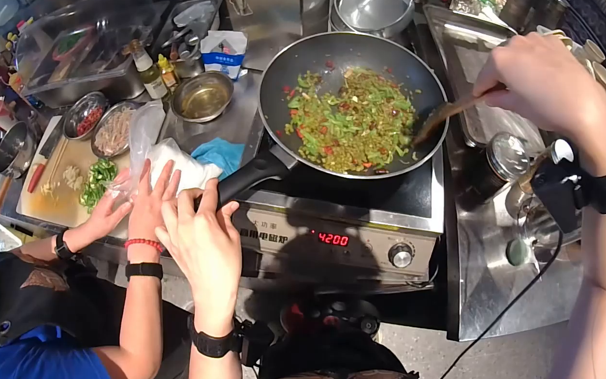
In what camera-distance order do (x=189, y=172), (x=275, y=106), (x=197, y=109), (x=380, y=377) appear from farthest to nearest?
1. (x=197, y=109)
2. (x=189, y=172)
3. (x=275, y=106)
4. (x=380, y=377)

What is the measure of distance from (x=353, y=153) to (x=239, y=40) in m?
0.412

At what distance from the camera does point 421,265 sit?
0.471 m

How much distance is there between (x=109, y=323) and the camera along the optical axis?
1.185ft

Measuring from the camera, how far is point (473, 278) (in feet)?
1.427

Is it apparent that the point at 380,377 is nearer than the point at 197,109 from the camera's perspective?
Yes

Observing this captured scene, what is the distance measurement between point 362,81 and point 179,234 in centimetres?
41.7

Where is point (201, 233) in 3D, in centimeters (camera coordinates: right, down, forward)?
(-10.2, 4.5, 28.5)

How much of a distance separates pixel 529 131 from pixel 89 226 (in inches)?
36.94

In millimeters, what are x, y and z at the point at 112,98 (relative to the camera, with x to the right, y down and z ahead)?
(-575, -279, 732)

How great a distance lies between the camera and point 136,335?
1.150 feet

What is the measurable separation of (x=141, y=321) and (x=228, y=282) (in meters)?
0.212

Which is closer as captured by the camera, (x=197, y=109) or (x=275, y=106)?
(x=275, y=106)

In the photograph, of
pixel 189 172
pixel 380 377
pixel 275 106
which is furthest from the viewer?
pixel 189 172

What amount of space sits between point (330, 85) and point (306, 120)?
0.326 ft

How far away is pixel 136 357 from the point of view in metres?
0.326

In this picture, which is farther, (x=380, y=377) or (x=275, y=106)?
(x=275, y=106)

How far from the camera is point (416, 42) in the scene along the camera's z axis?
681 mm

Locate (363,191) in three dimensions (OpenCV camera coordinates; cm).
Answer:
(9.7, 0.4, 47.2)

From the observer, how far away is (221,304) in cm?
28.9

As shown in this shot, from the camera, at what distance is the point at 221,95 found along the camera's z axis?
0.692 metres

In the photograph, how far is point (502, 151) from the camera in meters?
0.402

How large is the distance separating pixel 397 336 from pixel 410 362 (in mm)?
160
